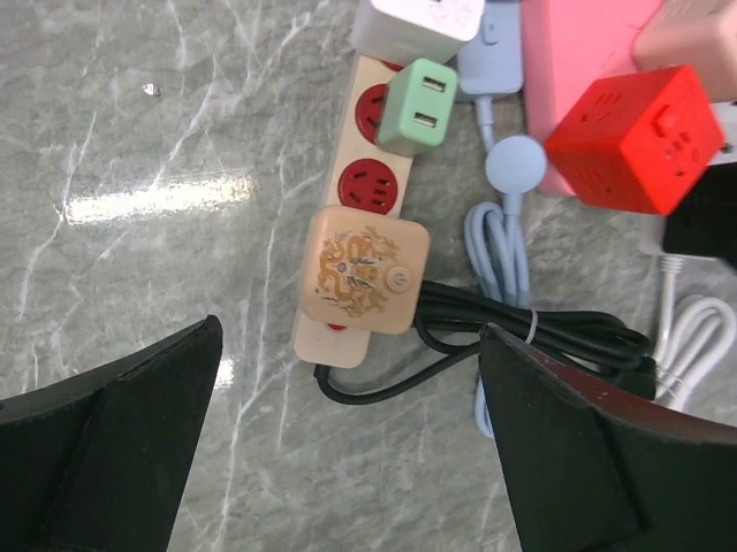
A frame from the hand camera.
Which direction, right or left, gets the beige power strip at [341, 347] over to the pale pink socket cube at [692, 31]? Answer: Right.
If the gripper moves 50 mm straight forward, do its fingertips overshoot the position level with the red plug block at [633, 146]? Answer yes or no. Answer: No.
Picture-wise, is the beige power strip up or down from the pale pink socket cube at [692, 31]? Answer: Down.
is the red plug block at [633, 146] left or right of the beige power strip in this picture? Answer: Right.
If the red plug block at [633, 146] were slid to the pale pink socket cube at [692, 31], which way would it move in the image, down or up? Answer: Up.
